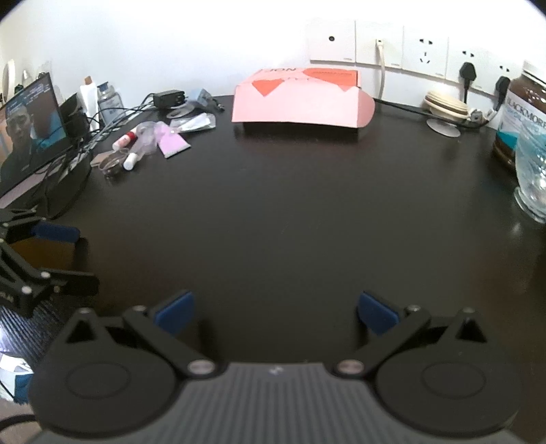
In this picture, how far from the camera is the surface at (73, 190)?
=> Looks like 303mm.
Between the surface at (143, 185) and the surface at (87, 161), what's closest to the camera?
=> The surface at (143, 185) is in front.
depth of the surface at (453, 312)
=> Approximately 135mm.
I'm wondering how far the surface at (453, 312) is from the surface at (336, 36).
=> I get 446mm.
